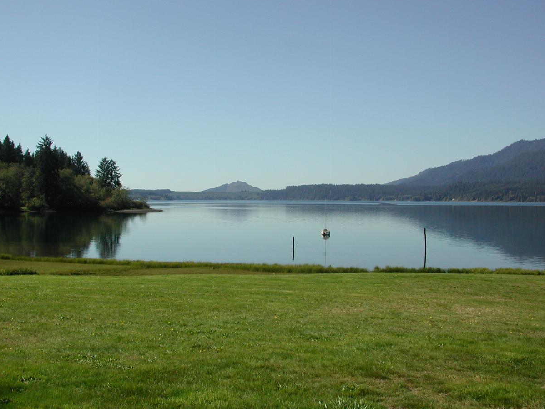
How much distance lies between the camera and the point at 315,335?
11055 millimetres

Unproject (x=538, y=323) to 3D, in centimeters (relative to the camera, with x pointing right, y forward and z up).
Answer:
(746, 1309, -334)

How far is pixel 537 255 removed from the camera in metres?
54.1

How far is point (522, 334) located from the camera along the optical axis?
11.6 m

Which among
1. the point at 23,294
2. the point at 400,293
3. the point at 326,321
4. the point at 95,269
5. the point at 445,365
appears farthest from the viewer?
the point at 95,269

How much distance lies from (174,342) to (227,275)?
14923mm

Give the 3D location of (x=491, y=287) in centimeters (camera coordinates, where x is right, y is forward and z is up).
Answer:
(1006, 2146, -380)

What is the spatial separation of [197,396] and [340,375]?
2.58 metres

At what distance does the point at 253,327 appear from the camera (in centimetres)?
1182

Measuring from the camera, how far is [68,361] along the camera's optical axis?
8.63 m

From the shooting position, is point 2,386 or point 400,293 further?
point 400,293

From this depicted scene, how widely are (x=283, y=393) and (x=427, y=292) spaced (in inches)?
546

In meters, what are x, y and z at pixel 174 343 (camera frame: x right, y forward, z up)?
(-2.11, 10.12, -3.01)

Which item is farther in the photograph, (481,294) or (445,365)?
(481,294)

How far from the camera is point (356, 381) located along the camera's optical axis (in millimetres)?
7875

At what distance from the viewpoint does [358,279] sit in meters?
24.2

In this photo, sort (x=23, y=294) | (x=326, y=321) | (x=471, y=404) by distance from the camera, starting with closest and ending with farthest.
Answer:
(x=471, y=404) → (x=326, y=321) → (x=23, y=294)

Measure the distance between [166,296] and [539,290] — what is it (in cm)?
1619

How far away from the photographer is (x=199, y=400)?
22.6ft

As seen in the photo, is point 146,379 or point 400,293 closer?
point 146,379

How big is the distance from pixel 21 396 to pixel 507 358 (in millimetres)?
8648

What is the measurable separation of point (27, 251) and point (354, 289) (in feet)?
137

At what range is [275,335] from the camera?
10.9m
